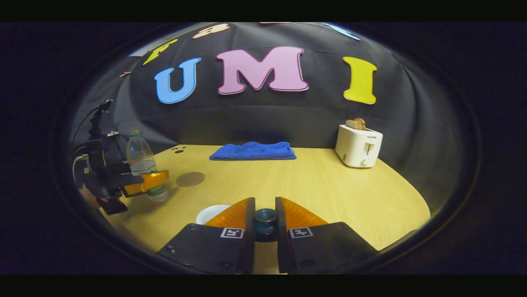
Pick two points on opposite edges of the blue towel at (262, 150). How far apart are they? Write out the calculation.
Physical size: about 35.3 cm
Opposite edges: (216, 151), (292, 150)
Apparent size = sqrt((292 - 216)^2 + (151 - 150)^2) = 76 px
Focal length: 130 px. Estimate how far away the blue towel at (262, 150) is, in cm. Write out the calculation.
Distance = focal length * physical size / apparent size = 130 * 35.3 / 76 = 60.4 cm
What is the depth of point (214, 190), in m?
0.341
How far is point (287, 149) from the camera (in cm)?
58.1
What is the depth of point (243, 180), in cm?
39.6
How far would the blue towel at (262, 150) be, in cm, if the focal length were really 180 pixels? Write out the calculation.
Distance = focal length * physical size / apparent size = 180 * 35.3 / 76 = 83.6 cm
